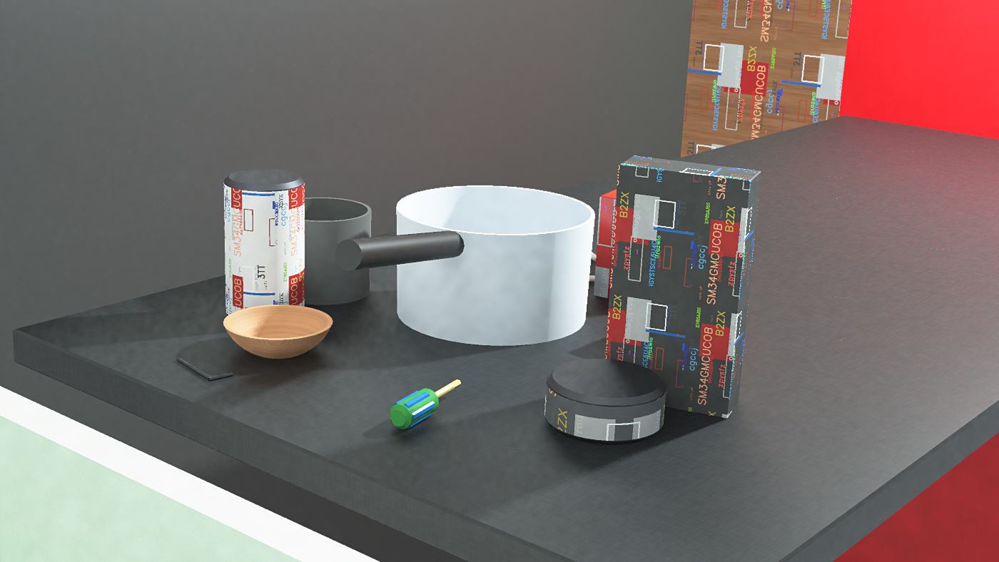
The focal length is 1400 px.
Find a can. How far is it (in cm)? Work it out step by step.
Location: (605, 401)
Edge pixels: (545, 397), (664, 406)
Size in pixels = sqrt((664 - 545)^2 + (406 - 397)^2) = 119 px
Physical size: about 8.3 cm
Depth = focal length * physical size / size in pixels = 1400 * 8.3 / 119 = 97.6 cm
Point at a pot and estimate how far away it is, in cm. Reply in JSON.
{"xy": [485, 267], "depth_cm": 113.2}
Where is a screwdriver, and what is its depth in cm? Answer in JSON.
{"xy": [418, 406], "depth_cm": 98.3}
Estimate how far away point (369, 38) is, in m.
1.839
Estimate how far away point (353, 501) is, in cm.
91.9
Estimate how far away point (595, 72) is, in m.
2.257
